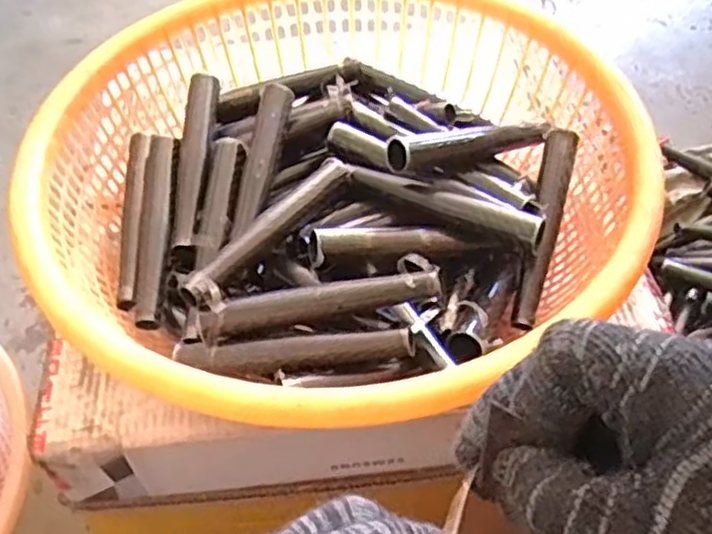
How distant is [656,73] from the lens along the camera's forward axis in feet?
3.79

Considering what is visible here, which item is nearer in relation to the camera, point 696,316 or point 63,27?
point 696,316

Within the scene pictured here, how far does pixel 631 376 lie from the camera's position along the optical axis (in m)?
0.21

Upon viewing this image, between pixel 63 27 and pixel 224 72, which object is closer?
pixel 224 72

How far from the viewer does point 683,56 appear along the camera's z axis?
45.93 inches

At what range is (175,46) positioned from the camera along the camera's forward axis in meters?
0.58

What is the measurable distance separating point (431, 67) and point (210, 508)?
399 mm

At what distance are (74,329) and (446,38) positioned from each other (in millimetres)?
384

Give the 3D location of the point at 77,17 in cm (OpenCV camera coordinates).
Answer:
(-49.0, -43.9, 128.1)

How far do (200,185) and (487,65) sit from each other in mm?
255

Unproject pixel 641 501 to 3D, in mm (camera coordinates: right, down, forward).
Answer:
(79, 65, 202)

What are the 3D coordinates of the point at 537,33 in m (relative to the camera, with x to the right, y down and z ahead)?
(0.137, -0.176, 0.549)

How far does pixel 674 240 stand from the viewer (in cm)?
90.8

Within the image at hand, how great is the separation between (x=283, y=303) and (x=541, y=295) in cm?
18.6

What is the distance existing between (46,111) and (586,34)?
0.99 metres

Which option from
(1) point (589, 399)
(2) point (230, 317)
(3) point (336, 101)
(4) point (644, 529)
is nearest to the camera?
(4) point (644, 529)

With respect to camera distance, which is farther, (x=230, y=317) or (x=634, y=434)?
(x=230, y=317)

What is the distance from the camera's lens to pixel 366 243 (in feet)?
1.54

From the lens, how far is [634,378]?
21.0 centimetres

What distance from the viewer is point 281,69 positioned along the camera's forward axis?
63.5 centimetres

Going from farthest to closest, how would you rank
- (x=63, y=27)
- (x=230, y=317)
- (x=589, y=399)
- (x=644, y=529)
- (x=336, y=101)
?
1. (x=63, y=27)
2. (x=336, y=101)
3. (x=230, y=317)
4. (x=589, y=399)
5. (x=644, y=529)

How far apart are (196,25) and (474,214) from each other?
0.928ft

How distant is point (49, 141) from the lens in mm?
486
